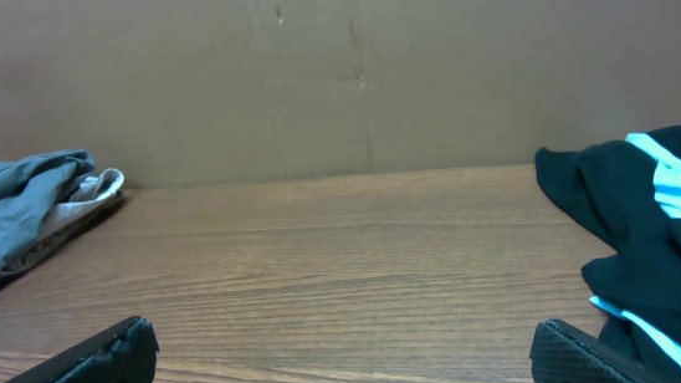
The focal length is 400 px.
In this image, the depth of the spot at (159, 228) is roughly 0.590 metres.
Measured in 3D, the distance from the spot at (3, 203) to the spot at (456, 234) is 0.583 metres.
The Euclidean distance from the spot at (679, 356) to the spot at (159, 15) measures 0.700 metres.
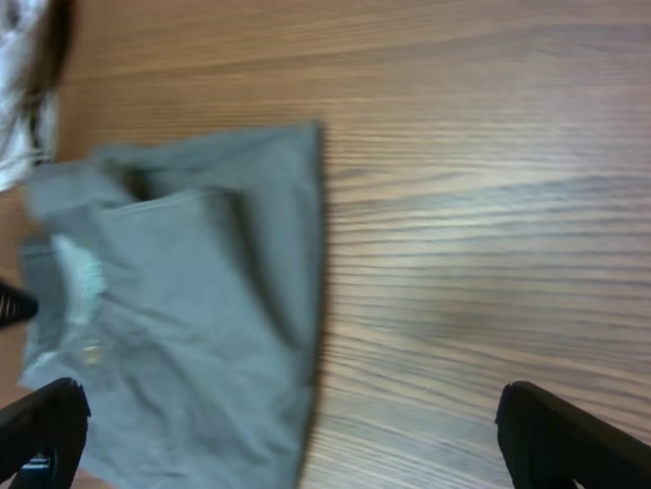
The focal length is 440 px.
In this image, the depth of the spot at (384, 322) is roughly 0.334 metres.
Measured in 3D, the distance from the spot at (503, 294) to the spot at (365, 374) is 0.115 metres.
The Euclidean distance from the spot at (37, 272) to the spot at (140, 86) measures 0.213 metres.
